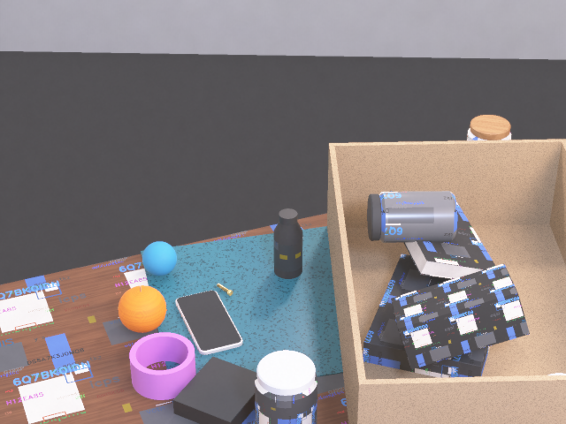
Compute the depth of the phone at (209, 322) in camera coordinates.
1.81 m
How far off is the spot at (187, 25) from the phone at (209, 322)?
2.89 m
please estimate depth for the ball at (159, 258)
1.89 m
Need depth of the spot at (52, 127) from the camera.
4.12 m
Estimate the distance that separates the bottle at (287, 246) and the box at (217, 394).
0.33 m
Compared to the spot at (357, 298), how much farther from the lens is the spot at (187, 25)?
2.67 m
